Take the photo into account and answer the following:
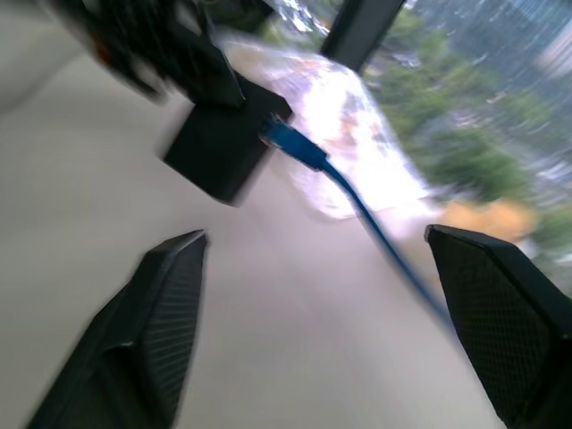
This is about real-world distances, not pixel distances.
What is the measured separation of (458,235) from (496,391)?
34mm

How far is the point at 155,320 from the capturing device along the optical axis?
2.49 inches

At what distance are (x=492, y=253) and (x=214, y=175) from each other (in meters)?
0.15

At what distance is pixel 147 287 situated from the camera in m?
0.07

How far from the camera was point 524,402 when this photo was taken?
63mm

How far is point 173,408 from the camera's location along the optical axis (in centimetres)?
7.0

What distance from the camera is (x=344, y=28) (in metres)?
0.85

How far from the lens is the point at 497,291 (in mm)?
70

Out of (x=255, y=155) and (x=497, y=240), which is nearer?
(x=497, y=240)

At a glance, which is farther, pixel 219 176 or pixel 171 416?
pixel 219 176

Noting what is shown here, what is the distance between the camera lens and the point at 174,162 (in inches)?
7.75

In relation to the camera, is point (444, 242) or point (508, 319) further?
point (444, 242)

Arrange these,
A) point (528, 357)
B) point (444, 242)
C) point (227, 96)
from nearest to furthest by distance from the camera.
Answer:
point (528, 357)
point (444, 242)
point (227, 96)

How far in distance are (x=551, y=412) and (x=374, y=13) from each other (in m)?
0.93

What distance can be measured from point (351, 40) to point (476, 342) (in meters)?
0.92

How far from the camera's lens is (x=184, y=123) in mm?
195

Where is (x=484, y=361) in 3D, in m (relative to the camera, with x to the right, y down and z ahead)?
(0.043, 0.031, 0.074)

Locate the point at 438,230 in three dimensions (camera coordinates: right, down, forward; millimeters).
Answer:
(43, 4, 96)

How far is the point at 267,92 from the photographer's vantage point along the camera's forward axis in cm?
18.6

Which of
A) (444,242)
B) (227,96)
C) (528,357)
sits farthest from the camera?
(227,96)

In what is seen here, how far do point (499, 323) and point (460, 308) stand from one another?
0.01 metres

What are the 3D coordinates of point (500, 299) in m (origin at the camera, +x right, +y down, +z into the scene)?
(0.043, 0.017, 0.069)

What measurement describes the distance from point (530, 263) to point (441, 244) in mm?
25
